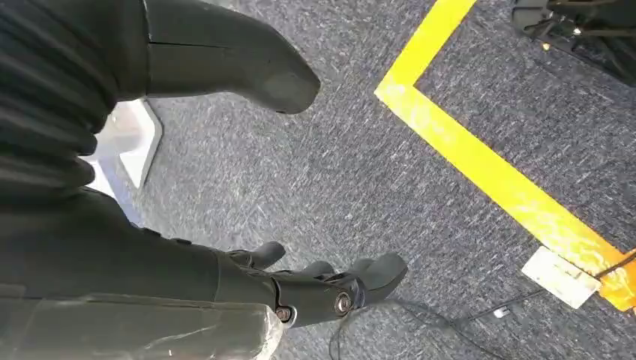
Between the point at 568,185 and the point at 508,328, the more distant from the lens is the point at 508,328.
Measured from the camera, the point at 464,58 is 605 millimetres away.
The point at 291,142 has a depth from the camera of 903 millimetres.
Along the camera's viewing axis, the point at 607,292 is 515 millimetres out.
